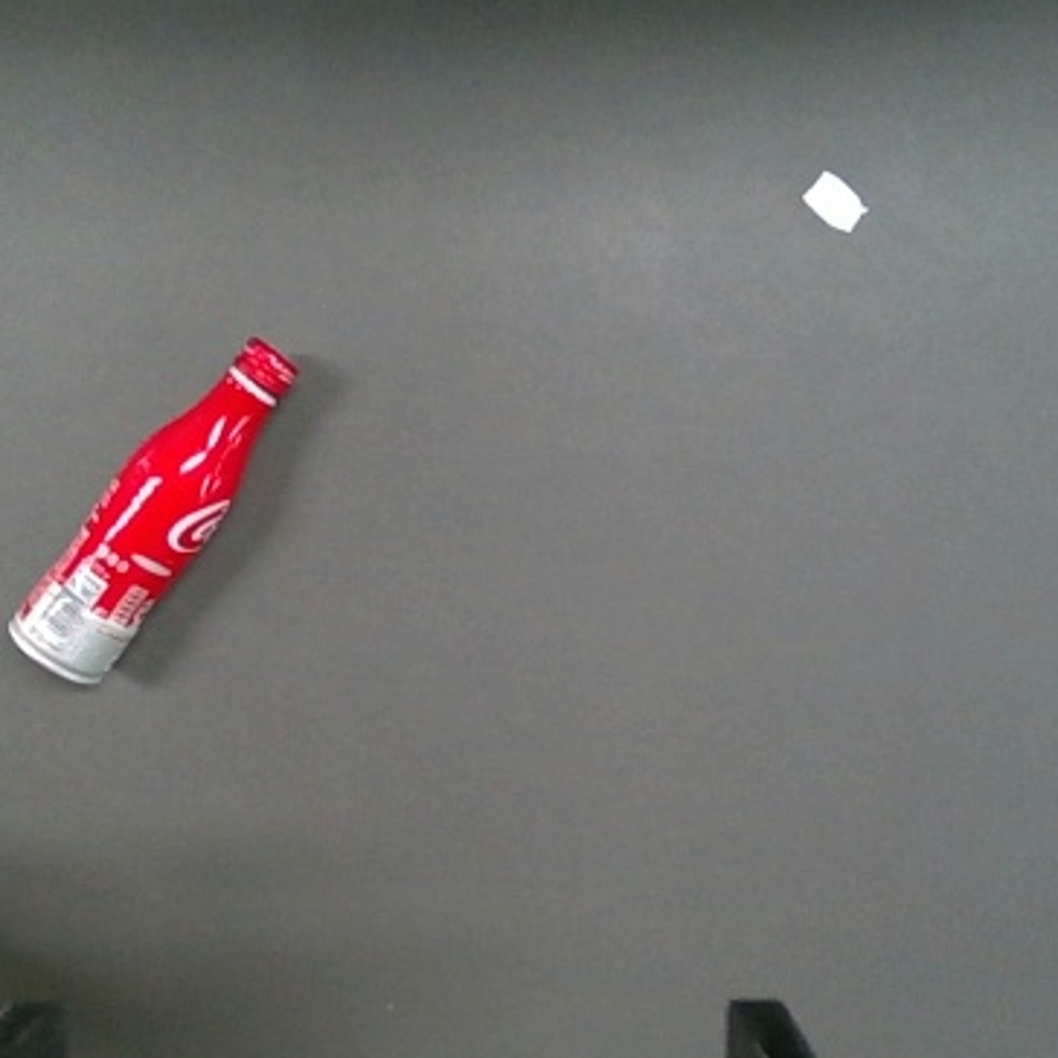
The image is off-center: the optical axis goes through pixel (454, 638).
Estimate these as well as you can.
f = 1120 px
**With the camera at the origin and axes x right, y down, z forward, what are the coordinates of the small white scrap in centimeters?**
(19.0, -21.4, 55.3)

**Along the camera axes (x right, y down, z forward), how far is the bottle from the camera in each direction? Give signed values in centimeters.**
(-13.2, -6.4, 51.3)

